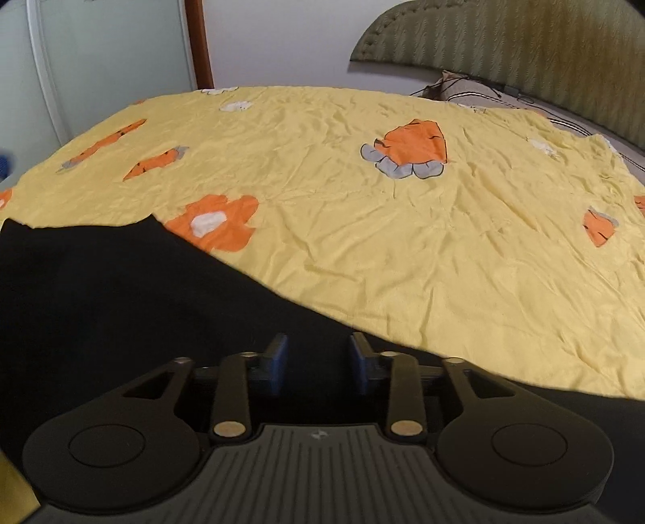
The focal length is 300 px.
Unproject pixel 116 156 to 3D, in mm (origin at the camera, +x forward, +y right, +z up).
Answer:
(387, -335, 189)

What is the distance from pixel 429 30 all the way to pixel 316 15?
465mm

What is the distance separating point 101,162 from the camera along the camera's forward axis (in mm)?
379

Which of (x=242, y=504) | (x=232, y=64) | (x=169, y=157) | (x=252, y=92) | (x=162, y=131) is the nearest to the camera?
(x=242, y=504)

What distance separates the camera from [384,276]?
0.203m

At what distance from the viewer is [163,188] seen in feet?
0.981

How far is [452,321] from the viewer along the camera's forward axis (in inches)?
6.96

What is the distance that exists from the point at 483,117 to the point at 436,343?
507 mm

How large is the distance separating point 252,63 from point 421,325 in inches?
57.25

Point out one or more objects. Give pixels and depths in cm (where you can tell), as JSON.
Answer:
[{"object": "pants", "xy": [121, 302], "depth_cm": 17.1}, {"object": "green padded headboard", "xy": [524, 48]}, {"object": "bedspread", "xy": [403, 250], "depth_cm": 22.0}, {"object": "grey pillow", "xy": [476, 89], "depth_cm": 73.1}]

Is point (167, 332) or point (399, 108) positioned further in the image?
point (399, 108)

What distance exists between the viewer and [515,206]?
258 mm

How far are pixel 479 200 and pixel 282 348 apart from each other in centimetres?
25.0

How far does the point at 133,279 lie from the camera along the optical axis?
18.5 centimetres

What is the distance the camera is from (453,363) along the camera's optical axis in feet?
0.286

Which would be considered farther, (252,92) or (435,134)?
(252,92)

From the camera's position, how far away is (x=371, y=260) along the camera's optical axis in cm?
21.4

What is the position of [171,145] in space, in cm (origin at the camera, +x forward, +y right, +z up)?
(38.8, -22.5, 19.0)
